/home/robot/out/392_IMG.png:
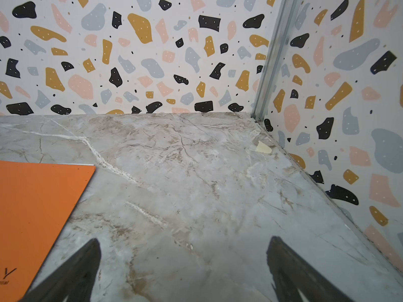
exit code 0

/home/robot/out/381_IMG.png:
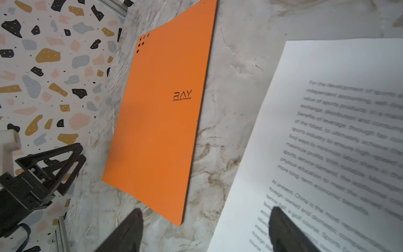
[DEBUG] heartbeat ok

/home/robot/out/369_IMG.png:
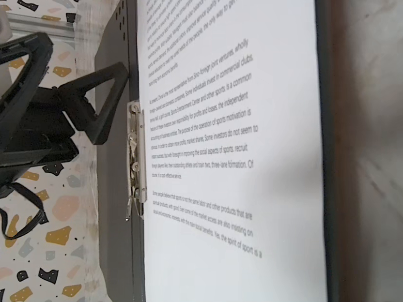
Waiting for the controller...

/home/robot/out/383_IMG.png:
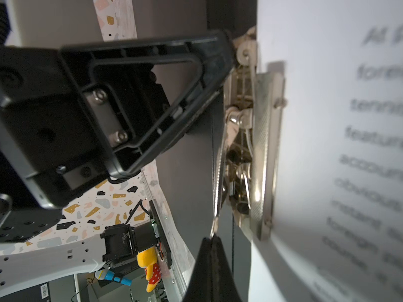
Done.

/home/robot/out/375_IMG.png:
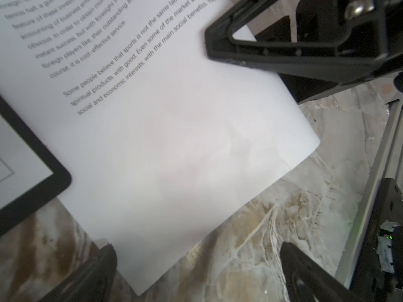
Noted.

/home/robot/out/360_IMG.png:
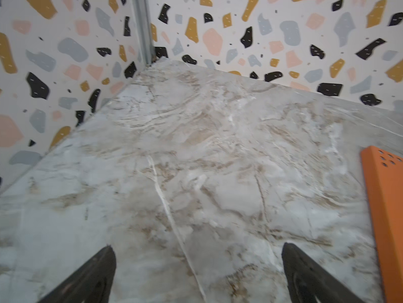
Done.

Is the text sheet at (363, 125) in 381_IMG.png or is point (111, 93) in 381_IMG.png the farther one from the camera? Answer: Point (111, 93) in 381_IMG.png.
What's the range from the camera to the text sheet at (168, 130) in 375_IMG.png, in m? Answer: 0.100 meters.
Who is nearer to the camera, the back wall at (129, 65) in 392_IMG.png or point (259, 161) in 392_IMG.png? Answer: Point (259, 161) in 392_IMG.png.
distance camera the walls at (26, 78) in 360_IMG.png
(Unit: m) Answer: 0.280 meters.
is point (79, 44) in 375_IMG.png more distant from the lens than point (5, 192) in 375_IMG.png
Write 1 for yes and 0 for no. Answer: 1
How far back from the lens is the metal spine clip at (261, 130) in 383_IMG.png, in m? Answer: 0.063 meters.
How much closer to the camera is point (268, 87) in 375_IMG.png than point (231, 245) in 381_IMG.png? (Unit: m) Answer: 0.052 meters.
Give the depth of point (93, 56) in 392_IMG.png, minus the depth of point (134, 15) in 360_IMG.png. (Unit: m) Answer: -0.086 meters.
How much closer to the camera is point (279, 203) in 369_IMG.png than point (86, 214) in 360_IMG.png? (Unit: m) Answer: 0.100 meters.
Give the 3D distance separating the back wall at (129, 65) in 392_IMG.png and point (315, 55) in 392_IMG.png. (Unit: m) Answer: 0.413 meters.
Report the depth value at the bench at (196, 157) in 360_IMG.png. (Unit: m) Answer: 0.287 meters.
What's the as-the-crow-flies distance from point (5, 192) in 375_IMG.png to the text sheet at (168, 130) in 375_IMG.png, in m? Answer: 0.083 meters.
